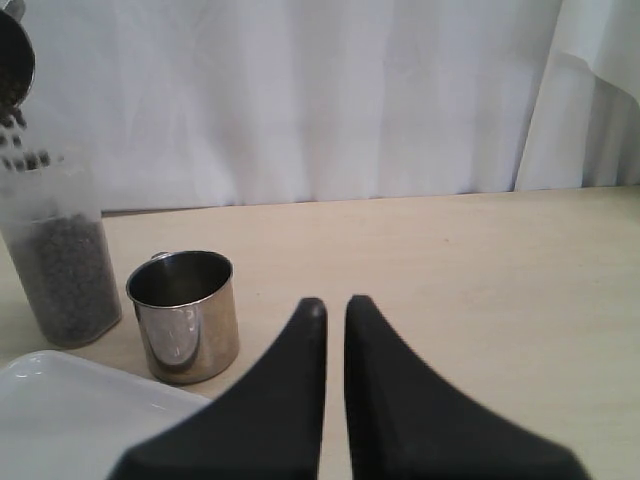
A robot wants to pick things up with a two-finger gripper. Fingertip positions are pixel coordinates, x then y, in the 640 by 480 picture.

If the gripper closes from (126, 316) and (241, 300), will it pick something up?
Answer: Yes

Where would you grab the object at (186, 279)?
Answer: [[127, 315], [239, 292]]

